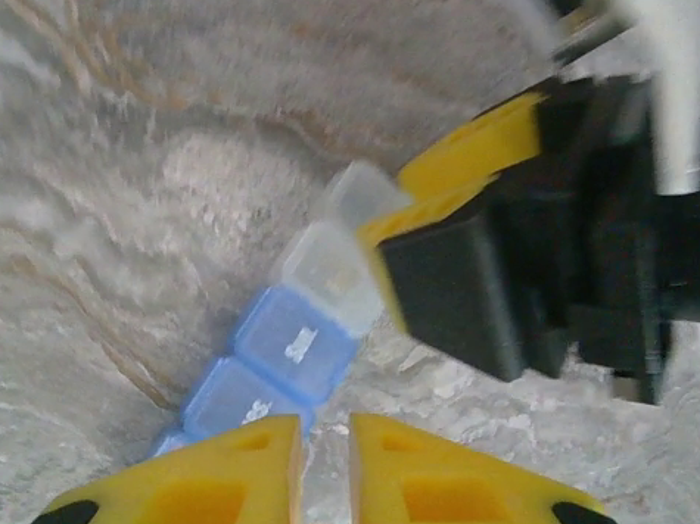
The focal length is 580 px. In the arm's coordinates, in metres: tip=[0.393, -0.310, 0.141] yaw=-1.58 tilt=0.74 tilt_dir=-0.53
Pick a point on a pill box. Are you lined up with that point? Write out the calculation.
Pill box: at (295, 343)
Going straight down, the gripper lands at: (191, 390)
Offset right in the image ≈ 0.034 m
Offset up in the image ≈ 0.014 m
Image right, in the arm's axes = (cos(yaw), sin(yaw)) = (cos(-1.58), sin(-1.58)) = (-0.009, -1.000)
Image up, in the arm's axes = (-sin(yaw), cos(yaw)) = (1.000, -0.009)
Move = offset right × image right + offset up × image up = 0.034 × (-0.009, -1.000) + 0.014 × (1.000, -0.009) = (0.014, -0.034) m
Goal = tip + move = (0.393, -0.310) + (0.014, -0.034) = (0.407, -0.344) m
Distance to move = √(0.014² + (-0.034)²) = 0.037 m
Lined up (within 0.02 m)? 0.037 ≥ 0.02, so no
